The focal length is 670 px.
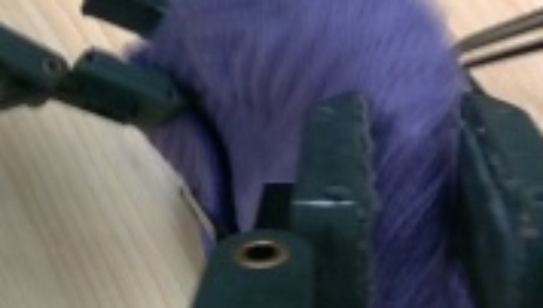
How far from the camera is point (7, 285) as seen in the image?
1.051ft

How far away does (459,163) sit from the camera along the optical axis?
0.094 m

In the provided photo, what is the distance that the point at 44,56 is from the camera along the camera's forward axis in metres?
0.198

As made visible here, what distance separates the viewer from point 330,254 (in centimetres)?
7.6

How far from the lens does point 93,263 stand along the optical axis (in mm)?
321

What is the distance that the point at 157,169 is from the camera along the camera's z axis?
337mm

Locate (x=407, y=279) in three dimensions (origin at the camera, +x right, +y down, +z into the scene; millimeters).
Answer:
(20, 18, 95)

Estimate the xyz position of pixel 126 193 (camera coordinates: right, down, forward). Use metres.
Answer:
(-0.069, 0.019, 0.335)

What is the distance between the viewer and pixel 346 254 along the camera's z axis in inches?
2.97

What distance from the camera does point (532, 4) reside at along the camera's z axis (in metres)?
0.360

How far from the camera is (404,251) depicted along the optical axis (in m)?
0.094

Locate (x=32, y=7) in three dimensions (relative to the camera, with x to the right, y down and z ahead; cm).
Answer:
(-13.3, -8.3, 38.7)

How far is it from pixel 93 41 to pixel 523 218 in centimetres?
33.6
